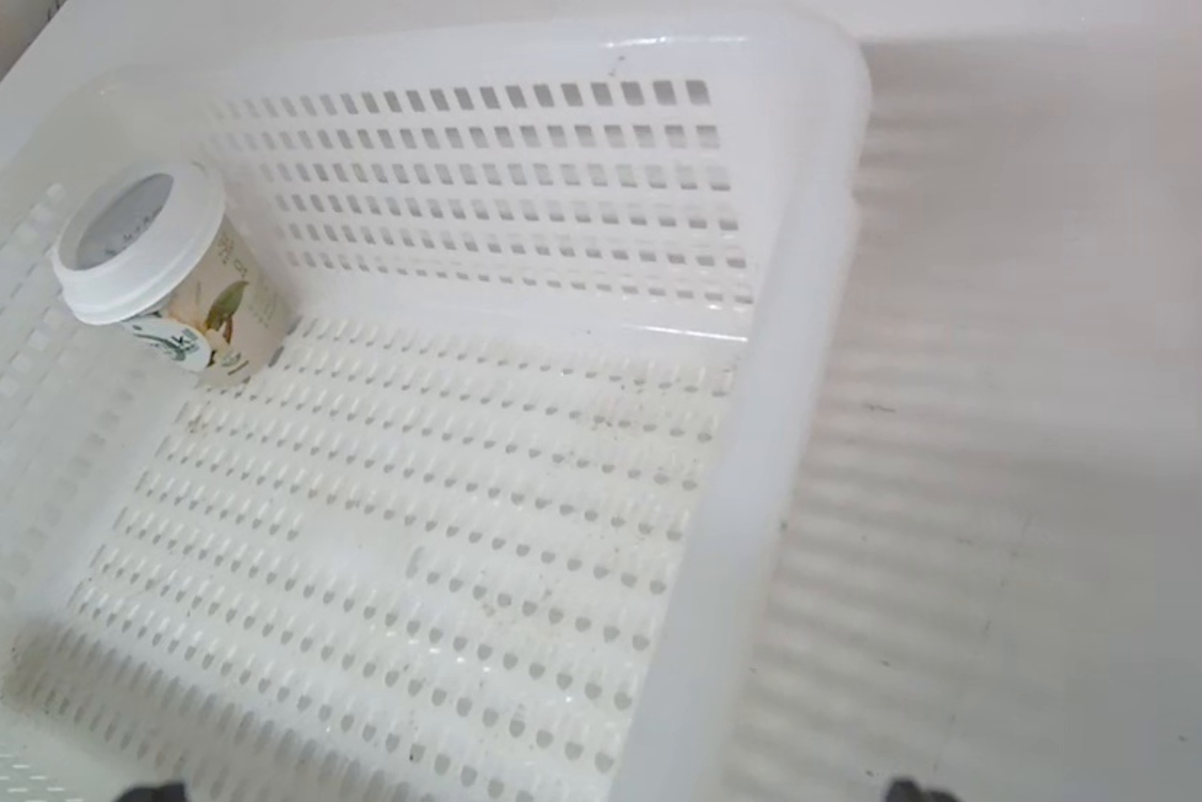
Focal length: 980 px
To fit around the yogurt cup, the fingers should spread 64 mm.
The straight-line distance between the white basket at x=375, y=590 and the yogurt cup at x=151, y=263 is 145 mm.
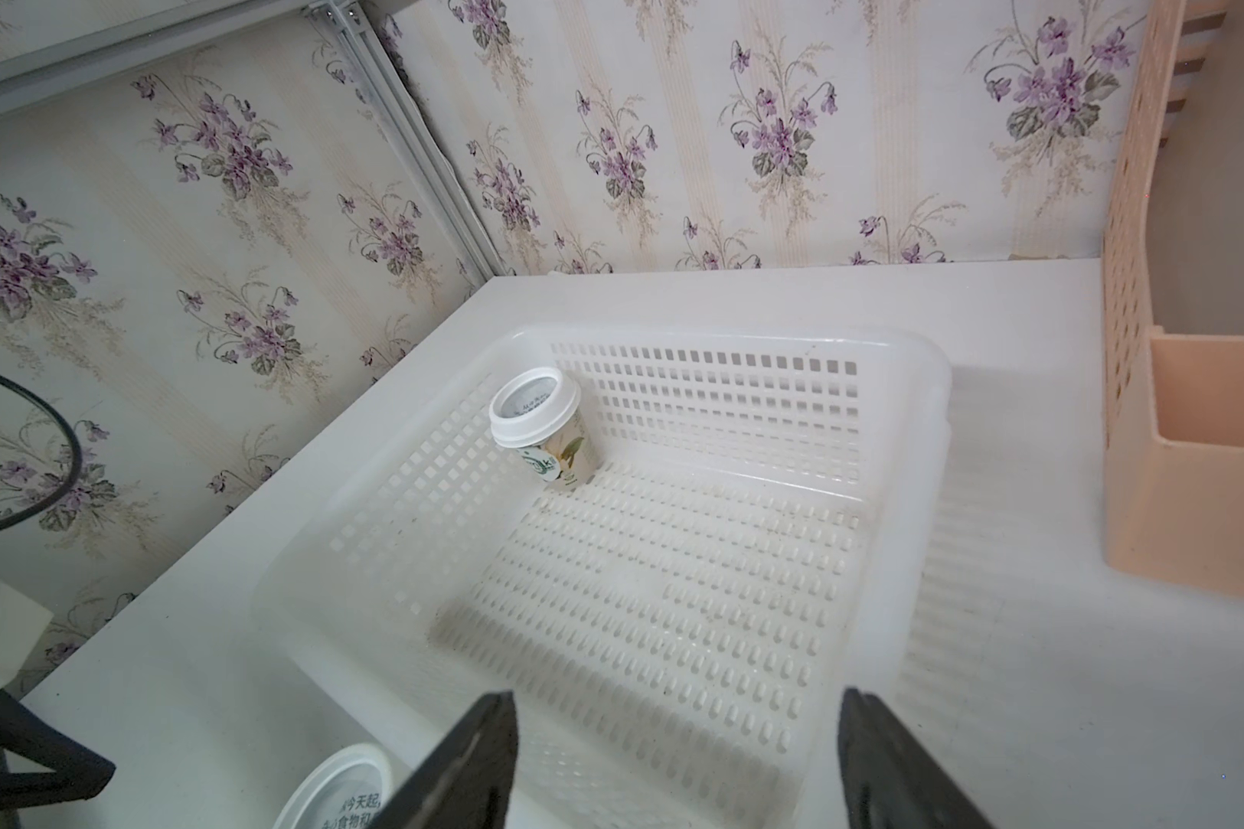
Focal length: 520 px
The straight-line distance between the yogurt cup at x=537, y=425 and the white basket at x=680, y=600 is 157 mm.
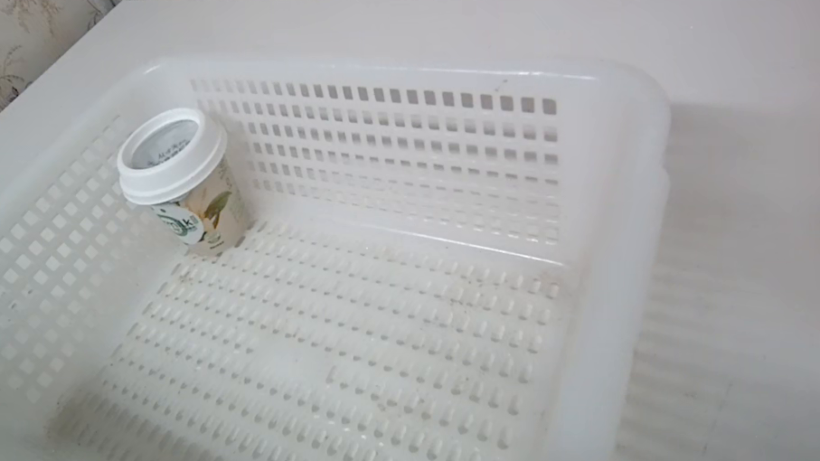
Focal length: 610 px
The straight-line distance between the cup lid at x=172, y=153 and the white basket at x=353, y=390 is 181 mm.
